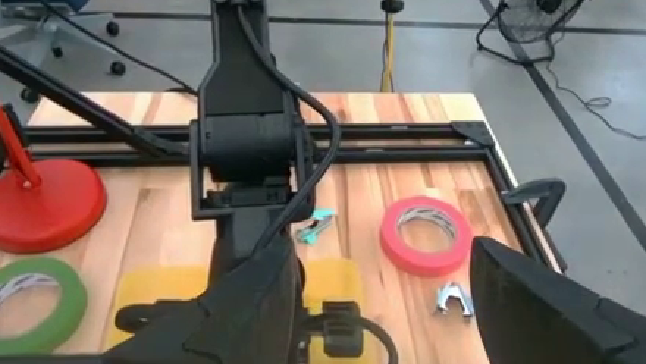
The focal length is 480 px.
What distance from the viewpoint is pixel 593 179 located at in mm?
2008

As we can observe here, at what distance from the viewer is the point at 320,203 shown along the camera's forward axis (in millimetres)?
684

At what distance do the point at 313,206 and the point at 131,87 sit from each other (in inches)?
84.67

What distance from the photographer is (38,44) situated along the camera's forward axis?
7.479 ft

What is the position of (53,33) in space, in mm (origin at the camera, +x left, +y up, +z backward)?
(1317, 732, -2368)

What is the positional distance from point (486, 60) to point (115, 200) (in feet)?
7.980

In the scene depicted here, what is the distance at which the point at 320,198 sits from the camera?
689 mm

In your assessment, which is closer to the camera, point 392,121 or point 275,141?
point 275,141

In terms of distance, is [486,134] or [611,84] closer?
[486,134]

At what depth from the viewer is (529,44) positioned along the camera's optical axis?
9.066ft

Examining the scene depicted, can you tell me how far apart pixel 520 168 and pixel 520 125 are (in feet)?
1.030

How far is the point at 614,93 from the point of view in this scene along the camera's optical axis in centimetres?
248.8

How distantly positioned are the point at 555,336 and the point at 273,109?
0.912 feet

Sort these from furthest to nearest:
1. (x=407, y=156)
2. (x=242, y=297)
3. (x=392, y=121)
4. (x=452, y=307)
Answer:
(x=392, y=121) > (x=407, y=156) > (x=452, y=307) > (x=242, y=297)

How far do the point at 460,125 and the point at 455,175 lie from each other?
4.06 inches

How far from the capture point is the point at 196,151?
32.2 centimetres

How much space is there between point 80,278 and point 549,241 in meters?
0.604

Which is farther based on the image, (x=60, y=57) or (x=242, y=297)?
(x=60, y=57)

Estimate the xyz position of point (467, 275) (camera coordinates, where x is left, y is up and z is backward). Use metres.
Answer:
(-0.188, -0.120, -0.609)

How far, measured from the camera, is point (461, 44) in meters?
2.769

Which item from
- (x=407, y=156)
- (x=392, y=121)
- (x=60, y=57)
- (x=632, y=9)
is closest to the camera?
(x=407, y=156)

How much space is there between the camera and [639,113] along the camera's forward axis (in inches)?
93.24

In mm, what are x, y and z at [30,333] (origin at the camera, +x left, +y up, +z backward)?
(306, -159, -509)
